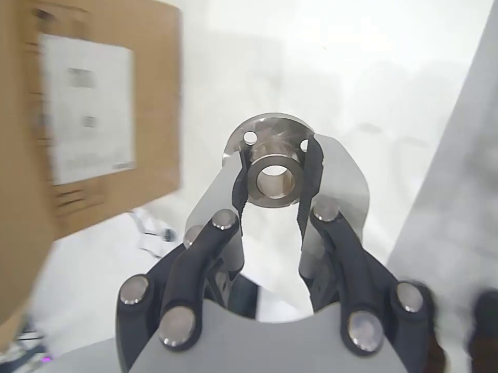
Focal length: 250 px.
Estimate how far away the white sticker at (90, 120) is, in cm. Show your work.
Actual span ≈ 12.8 cm
Edges: (86, 41), (93, 177)
Apparent span = √((93 − 86)² + (177 − 41)²) = 136 px
Distance = focal length × actual span / apparent span = 250 × 12.8 / 136 = 23.5 cm
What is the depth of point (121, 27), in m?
0.23
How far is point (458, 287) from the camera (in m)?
0.76
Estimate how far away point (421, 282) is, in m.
0.81
